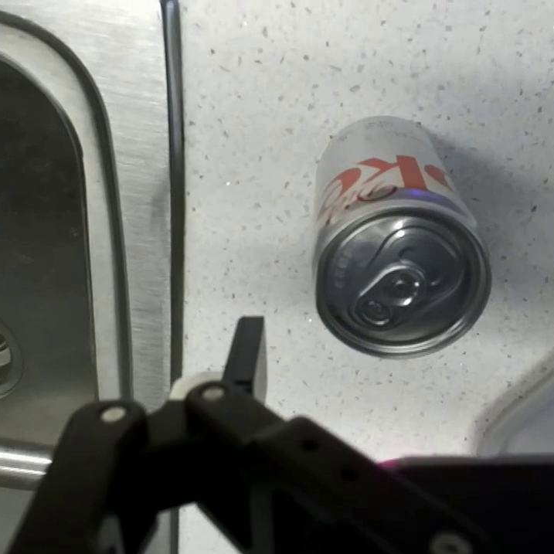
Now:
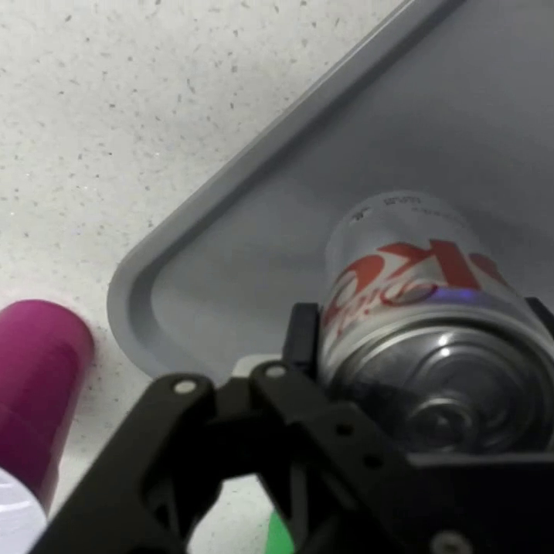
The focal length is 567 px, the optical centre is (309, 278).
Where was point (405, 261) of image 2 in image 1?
moved
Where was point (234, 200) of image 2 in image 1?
out of view
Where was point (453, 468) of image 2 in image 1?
on the gripper
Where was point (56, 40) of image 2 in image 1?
hidden
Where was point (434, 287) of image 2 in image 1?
moved
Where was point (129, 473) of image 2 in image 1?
on the gripper
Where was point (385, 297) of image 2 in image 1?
moved
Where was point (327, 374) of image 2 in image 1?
moved
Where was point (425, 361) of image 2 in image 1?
moved
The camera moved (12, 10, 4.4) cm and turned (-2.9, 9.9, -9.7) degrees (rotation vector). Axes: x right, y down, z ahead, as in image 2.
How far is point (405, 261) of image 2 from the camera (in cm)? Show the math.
Match in image 1: it moved, so can't triangulate
Depth by eye ≈ 15.0 cm
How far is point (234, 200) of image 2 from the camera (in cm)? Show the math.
Match in image 1: out of view, so can't triangulate
Depth by eye ≈ 29.7 cm
